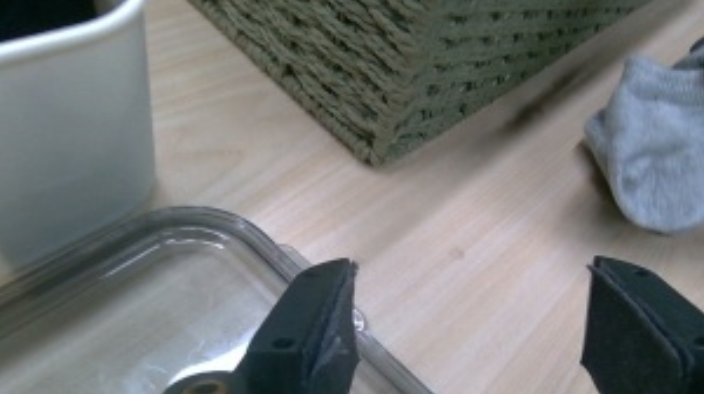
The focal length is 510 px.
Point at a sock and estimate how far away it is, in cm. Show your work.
Position in the image: (672, 151)
Opposite edges: (657, 63), (697, 223)
Size in the image = √((697 − 657)² + (223 − 63)²) = 165 px
True size ≈ 6.9 cm
Distance = focal length × true size / size in the image = 510 × 6.9 / 165 = 21.3 cm
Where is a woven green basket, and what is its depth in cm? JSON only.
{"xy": [393, 57], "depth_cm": 17.3}
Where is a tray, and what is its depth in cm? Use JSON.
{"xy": [134, 313], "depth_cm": 15.4}
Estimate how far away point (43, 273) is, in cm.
14.9
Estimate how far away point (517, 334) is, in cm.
19.5
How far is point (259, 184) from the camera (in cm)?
19.4
